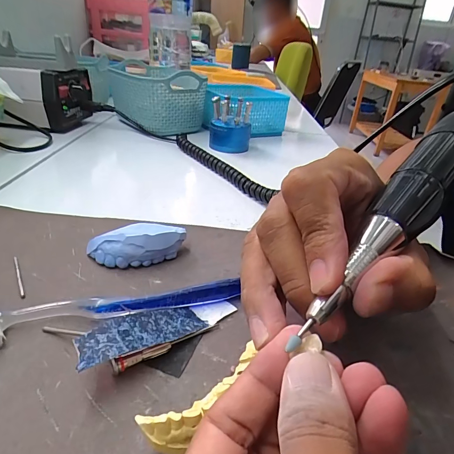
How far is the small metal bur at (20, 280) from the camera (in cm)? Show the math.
Opposite edges: (15, 256), (23, 299)
Actual size ~ 2.8 cm
Size in the image = sqrt((23 - 15)**2 + (299 - 256)**2) = 44 px
Focal length ~ 340 px
Depth = focal length * actual size / size in the image = 340 * 2.8 / 44 = 21.6 cm
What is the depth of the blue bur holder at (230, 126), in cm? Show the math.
Opposite edges: (228, 96), (228, 153)
Actual size ~ 8.3 cm
Size in the image = 153 - 96 = 57 px
Depth = focal length * actual size / size in the image = 340 * 8.3 / 57 = 49.5 cm
